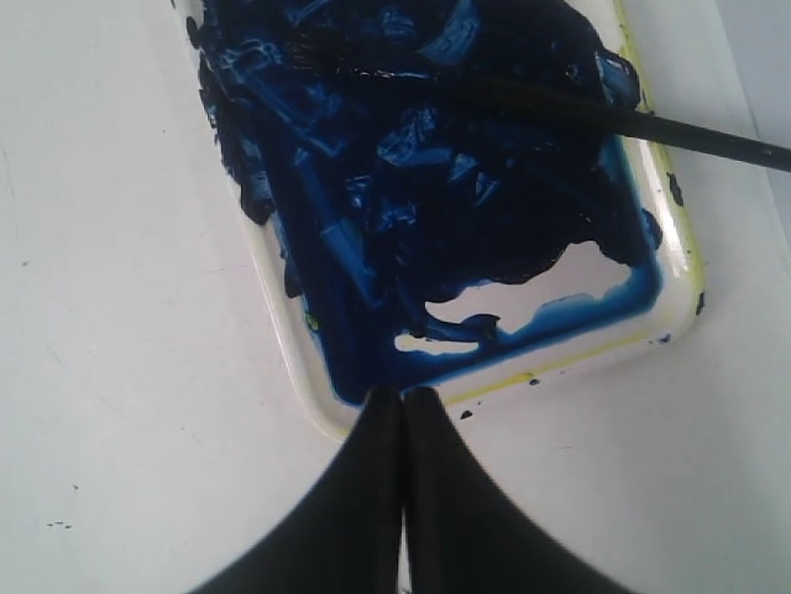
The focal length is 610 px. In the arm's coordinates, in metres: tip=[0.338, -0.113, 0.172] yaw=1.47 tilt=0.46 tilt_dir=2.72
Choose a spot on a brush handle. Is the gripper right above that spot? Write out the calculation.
Brush handle: pixel (487, 92)
Spot straight below the gripper: (345, 365)
Offset right in the picture ≈ 0.065 m
Offset up in the picture ≈ 0.126 m
Picture right, in the arm's axes = (cos(yaw), sin(yaw)) = (cos(1.47), sin(1.47)) = (0.101, 0.995)
Picture up, in the arm's axes = (-sin(yaw), cos(yaw)) = (-0.995, 0.101)
Move = offset right × picture right + offset up × picture up = 0.065 × (0.101, 0.995) + 0.126 × (-0.995, 0.101) = (-0.119, 0.077) m
Goal = tip + move = (0.338, -0.113) + (-0.119, 0.077) = (0.219, -0.036) m
Distance to move = √((-0.119)² + 0.077²) = 0.142 m
Lined up (within 0.02 m)? 0.142 ≥ 0.02, so no
